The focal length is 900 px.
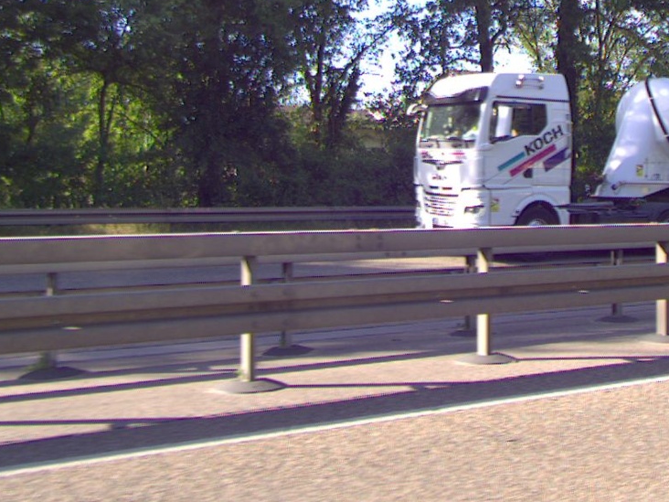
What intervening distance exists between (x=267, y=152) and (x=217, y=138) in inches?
72.7

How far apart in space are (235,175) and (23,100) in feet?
22.0

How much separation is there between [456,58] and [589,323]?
76.4ft

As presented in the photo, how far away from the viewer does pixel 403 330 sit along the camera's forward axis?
357 inches

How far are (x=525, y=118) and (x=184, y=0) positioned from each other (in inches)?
363

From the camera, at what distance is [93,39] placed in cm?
2118

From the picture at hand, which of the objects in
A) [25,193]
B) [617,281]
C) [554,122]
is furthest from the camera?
[25,193]

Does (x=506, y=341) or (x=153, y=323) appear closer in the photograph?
(x=153, y=323)

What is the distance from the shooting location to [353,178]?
2455 centimetres

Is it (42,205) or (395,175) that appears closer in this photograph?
(42,205)

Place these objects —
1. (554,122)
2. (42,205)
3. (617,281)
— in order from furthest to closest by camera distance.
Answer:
(42,205) > (554,122) > (617,281)

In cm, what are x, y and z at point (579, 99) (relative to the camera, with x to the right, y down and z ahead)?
(489, -288, 1737)

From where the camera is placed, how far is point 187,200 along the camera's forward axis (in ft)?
80.6

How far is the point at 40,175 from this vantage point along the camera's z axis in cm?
2271

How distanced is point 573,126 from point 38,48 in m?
16.3

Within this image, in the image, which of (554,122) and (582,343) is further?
(554,122)

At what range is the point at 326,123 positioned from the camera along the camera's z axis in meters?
29.6

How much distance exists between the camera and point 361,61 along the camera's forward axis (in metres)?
33.3

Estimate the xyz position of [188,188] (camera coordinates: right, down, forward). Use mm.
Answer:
(-3866, -1639, 24582)

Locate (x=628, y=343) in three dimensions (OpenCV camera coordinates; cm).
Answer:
(249, 75, 752)

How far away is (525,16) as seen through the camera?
29433mm

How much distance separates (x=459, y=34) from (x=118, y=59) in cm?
1081

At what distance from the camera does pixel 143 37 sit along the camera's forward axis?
20.8 m
